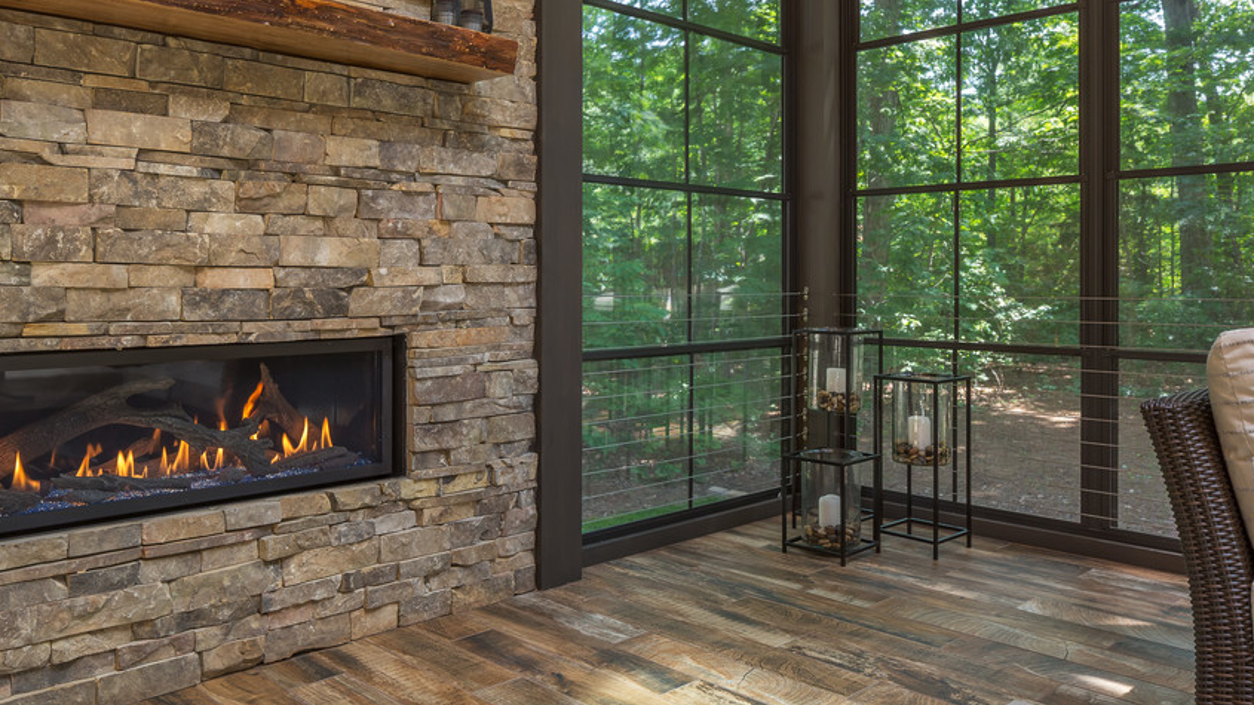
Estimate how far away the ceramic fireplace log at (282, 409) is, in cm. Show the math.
Edge pixels: (260, 367), (303, 428)
True span ≈ 19.5 cm
Span in pixels = √((303 − 260)² + (428 − 367)²) = 75 px
Focal length ≈ 1000 px
Distance from the camera = focal length × true span / span in pixels = 1000 × 19.5 / 75 = 260.0 cm
